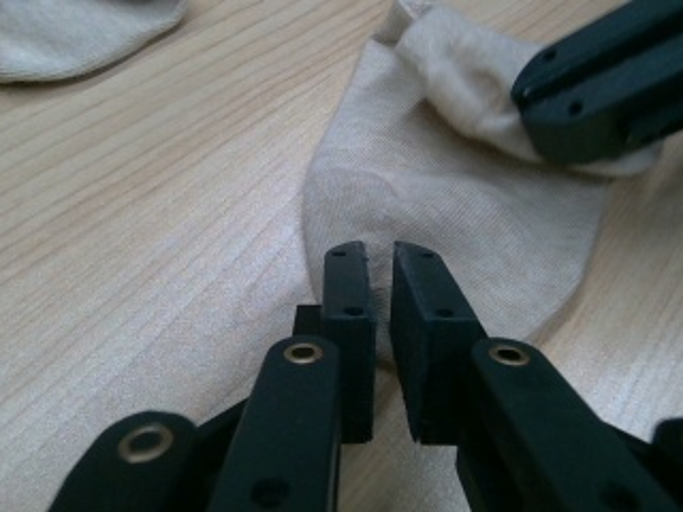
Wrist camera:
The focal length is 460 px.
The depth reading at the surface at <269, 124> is 14.4 centimetres.
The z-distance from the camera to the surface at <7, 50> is 14.3 centimetres.
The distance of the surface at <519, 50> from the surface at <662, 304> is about 7.8 centimetres.
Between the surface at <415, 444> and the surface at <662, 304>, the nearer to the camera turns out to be the surface at <415, 444>.
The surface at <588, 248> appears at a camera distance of 12.4 centimetres.
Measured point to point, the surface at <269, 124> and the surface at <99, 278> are 6.7 centimetres apart.
